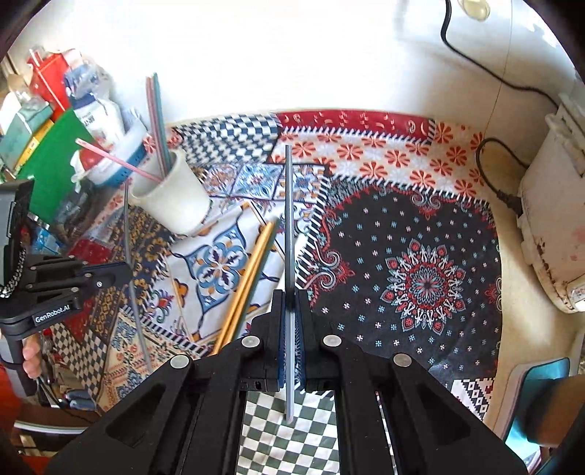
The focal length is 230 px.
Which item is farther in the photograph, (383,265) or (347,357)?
(383,265)

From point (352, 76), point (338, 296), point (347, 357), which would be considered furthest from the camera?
point (352, 76)

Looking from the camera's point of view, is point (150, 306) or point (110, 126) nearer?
point (150, 306)

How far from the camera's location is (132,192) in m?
0.242

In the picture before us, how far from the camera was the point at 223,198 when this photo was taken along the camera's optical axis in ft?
1.038

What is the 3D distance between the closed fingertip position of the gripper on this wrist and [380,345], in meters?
0.128

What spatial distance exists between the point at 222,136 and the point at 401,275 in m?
0.385

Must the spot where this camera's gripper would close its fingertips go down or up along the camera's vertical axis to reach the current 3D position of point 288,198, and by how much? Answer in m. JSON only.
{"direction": "up", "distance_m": 0.065}

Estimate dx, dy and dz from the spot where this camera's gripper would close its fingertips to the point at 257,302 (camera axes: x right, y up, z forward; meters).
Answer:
(-0.032, -0.030, 0.108)

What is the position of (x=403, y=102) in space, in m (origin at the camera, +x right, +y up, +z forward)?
(0.170, 0.201, 0.250)

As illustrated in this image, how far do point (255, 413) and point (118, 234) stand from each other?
0.382 metres

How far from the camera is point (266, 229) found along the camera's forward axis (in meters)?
0.270

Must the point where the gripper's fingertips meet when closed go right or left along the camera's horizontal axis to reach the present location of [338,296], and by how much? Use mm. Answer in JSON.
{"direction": "right", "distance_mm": 53}

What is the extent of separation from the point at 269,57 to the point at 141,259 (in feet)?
1.184

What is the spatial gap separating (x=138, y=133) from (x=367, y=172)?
1.488 feet

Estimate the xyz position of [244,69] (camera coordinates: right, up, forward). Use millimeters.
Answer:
(-65, 268, 273)

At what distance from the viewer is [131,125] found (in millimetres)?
366

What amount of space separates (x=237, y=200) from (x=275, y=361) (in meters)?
0.266

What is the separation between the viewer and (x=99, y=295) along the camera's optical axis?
29.2cm

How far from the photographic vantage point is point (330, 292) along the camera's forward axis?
22.7 centimetres

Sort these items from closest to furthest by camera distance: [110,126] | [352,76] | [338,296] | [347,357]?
[347,357], [338,296], [352,76], [110,126]

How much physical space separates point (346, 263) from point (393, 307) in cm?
7.0

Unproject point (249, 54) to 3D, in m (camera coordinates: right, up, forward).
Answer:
(-0.053, 0.276, 0.247)

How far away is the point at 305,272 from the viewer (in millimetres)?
242

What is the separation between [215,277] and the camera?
0.262m

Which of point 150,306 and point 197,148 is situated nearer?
point 150,306

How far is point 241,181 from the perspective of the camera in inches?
12.77
